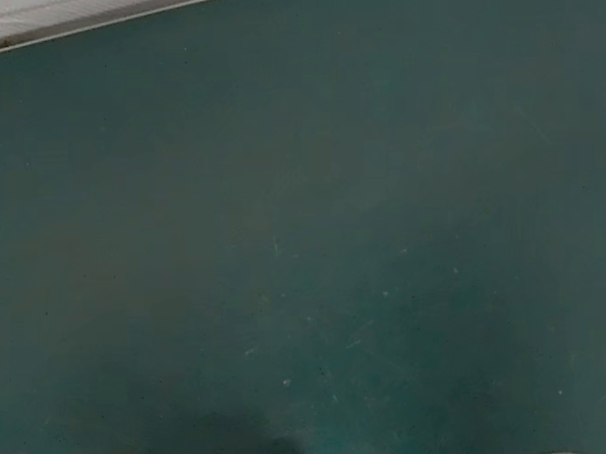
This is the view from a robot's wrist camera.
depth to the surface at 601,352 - 264 millimeters.
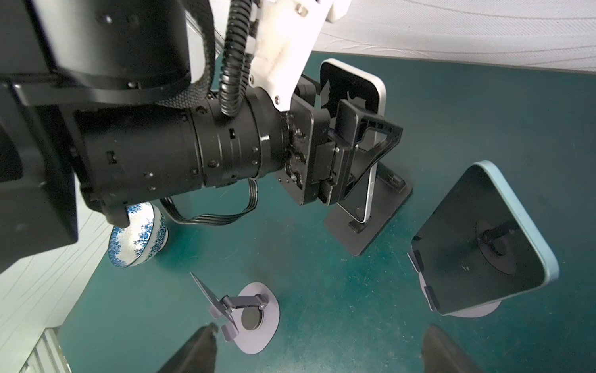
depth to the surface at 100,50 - 104 millimeters.
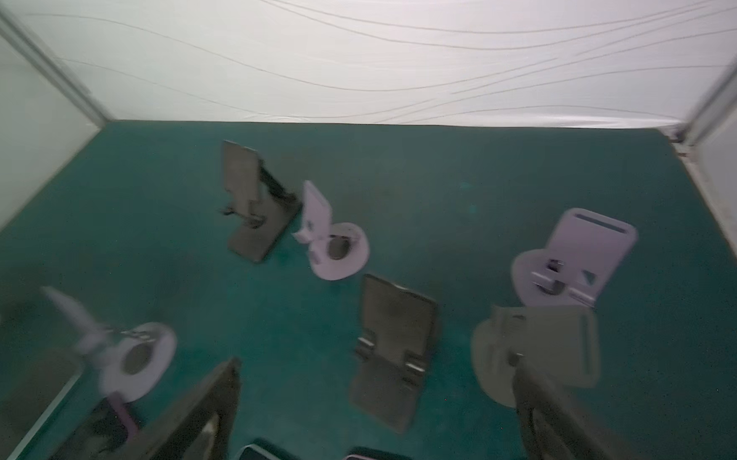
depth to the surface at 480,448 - 272 millimeters.
